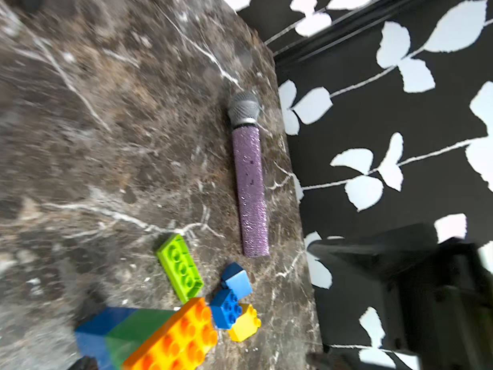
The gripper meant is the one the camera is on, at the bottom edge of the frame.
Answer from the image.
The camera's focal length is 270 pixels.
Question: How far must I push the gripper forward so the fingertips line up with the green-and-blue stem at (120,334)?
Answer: around 57 millimetres

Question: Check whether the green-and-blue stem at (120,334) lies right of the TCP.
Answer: no

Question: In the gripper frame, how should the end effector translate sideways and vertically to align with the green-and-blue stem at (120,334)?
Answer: 57 millimetres to the left, then 52 millimetres down

